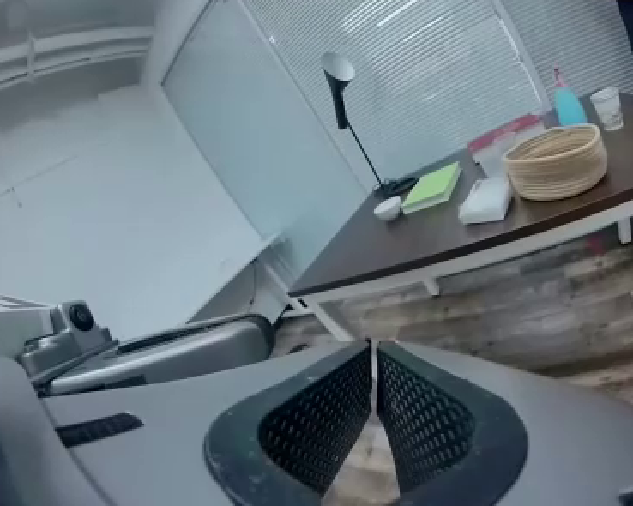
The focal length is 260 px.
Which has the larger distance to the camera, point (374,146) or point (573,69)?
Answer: point (374,146)
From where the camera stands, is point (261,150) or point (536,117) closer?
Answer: point (536,117)
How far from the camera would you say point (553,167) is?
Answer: 29.4 cm
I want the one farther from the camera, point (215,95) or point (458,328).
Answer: point (215,95)
